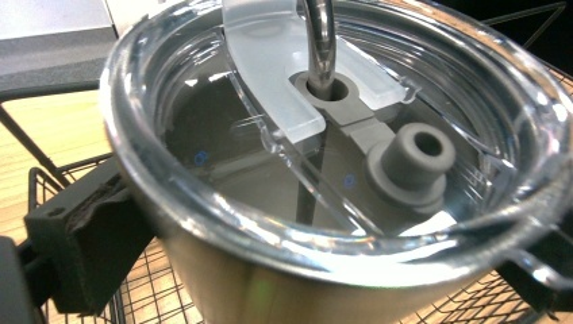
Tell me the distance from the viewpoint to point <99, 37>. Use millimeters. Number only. 1420
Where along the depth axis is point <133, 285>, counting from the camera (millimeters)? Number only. 181
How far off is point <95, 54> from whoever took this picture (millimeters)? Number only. 1417
